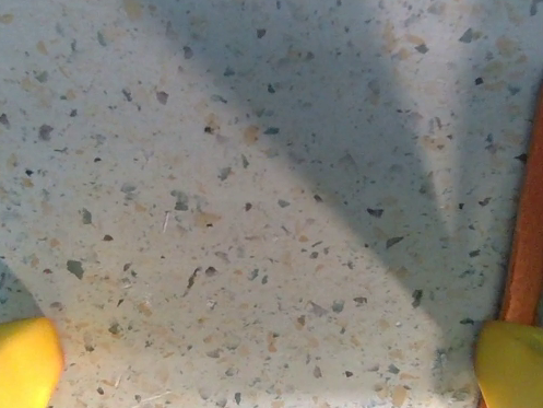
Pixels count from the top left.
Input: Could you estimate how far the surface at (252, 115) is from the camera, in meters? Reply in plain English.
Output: Around 0.082 m.
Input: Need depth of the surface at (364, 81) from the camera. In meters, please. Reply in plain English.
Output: The surface at (364, 81) sits about 0.081 m away.
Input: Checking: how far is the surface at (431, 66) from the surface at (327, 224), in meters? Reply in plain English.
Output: About 0.037 m.
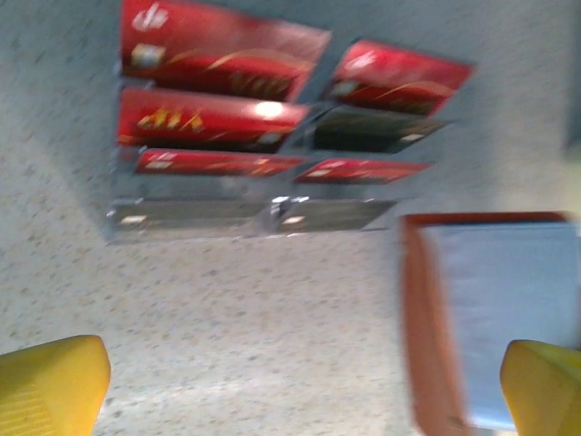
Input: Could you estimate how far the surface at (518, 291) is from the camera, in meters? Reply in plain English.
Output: Around 0.160 m.
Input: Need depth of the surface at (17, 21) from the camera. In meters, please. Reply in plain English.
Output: The surface at (17, 21) sits about 0.216 m away.
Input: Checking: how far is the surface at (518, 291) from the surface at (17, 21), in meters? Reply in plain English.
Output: About 0.283 m.
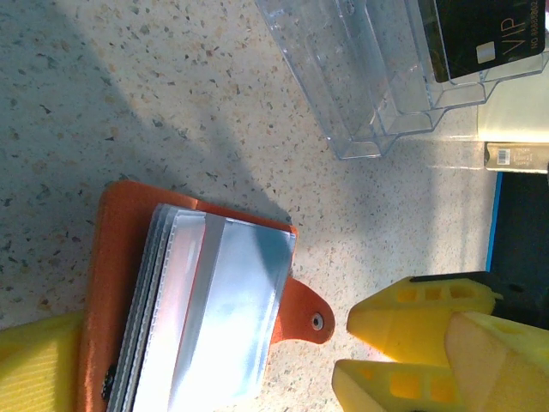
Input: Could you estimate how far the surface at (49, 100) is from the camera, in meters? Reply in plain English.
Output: Around 0.110 m.
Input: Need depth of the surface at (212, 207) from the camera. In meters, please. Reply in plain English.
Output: The surface at (212, 207) sits about 0.154 m away.
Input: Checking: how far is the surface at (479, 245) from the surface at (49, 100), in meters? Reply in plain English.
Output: About 0.564 m.
